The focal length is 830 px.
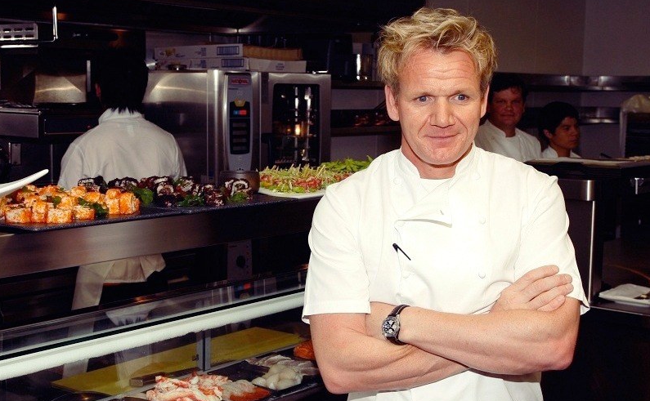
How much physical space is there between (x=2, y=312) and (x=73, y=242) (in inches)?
77.0

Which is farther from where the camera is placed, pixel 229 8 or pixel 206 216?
pixel 229 8

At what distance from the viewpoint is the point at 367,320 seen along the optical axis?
1833mm

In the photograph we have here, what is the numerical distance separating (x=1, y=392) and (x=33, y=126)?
282cm

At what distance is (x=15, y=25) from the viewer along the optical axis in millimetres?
4057

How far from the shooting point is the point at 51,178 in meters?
5.02

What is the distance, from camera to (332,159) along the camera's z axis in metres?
6.68

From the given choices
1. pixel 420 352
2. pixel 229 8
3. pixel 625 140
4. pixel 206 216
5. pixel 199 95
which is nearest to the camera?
pixel 420 352

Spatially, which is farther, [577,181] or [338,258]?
[577,181]

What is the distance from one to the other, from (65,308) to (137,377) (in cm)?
204

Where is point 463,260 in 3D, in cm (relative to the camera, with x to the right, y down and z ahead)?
(31, 13, 184)

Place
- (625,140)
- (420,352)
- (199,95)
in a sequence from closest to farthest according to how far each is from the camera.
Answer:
1. (420,352)
2. (199,95)
3. (625,140)

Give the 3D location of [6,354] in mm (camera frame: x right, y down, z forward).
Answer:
(-706, 343, 1837)

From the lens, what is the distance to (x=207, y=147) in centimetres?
506

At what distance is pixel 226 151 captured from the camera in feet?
16.5

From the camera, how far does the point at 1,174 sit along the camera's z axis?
4.82 m

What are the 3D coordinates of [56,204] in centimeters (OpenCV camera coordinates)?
(-78, 1, 241)

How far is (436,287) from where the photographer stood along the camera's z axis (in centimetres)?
186

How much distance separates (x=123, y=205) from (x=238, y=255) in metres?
2.54

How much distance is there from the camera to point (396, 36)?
182cm

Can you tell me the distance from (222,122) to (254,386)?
273cm

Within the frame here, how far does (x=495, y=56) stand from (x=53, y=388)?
1.38 meters
